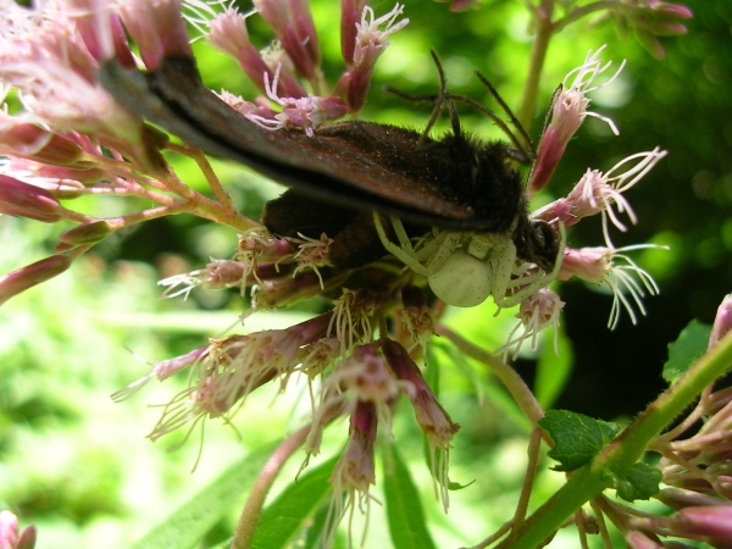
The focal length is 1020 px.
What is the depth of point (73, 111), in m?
0.07
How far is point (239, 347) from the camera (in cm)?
7.5
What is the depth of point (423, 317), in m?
0.08
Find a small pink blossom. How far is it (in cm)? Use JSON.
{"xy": [425, 415], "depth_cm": 7.2}
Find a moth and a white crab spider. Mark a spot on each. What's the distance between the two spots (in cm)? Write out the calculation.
Moth: pixel (353, 173), depth ≈ 6.2 cm
White crab spider: pixel (471, 265), depth ≈ 7.2 cm
Gap in the image plane ≈ 1.0 cm
Depth gap = 7.2 − 6.2 = 1.0 cm
Straight-line distance = √(gap in the image plane² + depth gap²) = √(1.0² + 1.0²) = 1.4 cm
